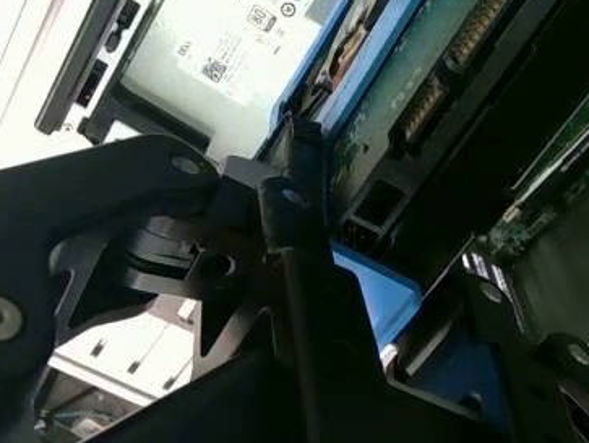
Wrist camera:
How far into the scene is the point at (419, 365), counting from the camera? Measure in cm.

12.4 cm.

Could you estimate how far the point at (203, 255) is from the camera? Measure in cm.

11.0 cm.

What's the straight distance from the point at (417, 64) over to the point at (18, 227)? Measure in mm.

80 mm.

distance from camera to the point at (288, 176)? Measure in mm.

133 mm.

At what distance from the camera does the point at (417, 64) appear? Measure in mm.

126 mm.

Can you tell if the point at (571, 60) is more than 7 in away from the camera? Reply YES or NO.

NO.

